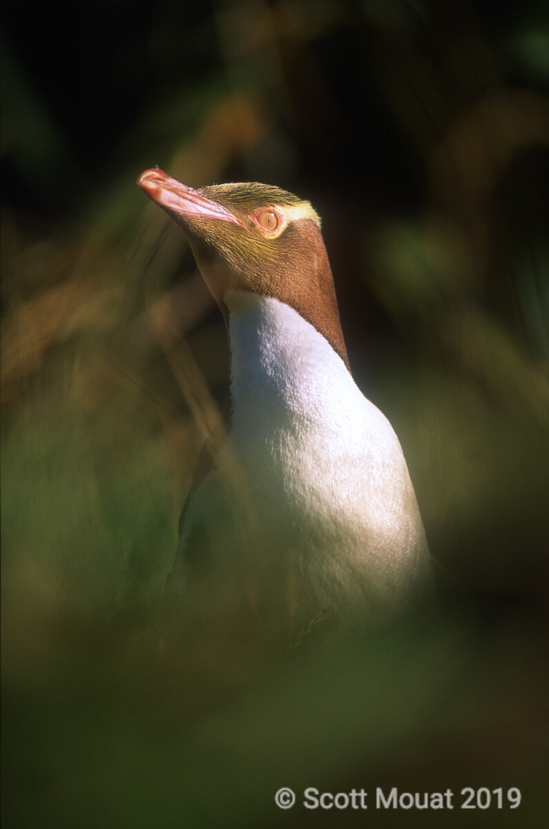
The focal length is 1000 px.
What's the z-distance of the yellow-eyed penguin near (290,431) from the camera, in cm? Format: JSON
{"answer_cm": 71.4}
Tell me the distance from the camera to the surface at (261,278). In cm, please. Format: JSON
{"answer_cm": 72.6}
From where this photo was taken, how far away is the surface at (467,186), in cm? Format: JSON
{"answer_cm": 59.6}
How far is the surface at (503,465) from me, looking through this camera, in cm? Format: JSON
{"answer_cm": 56.0}
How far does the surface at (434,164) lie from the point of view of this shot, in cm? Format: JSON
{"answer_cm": 61.1}
